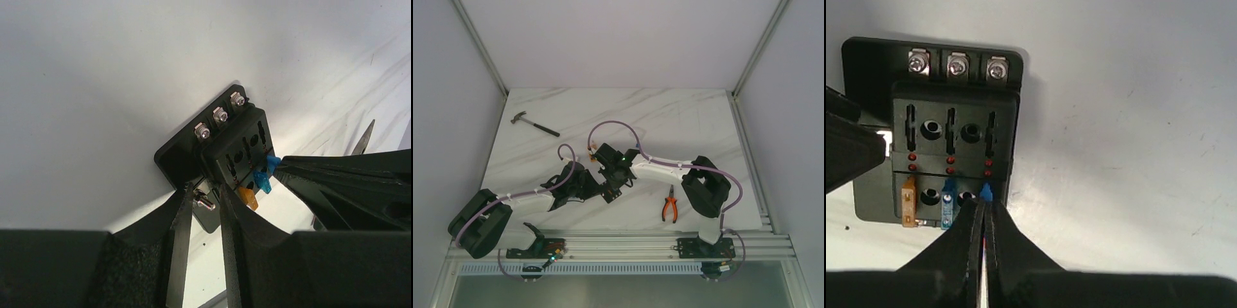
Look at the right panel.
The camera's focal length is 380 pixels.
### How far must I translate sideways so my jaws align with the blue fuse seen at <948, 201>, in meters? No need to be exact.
0.01 meters to the left

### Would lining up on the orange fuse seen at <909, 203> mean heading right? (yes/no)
No

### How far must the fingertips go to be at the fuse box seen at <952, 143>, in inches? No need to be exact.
1 inch

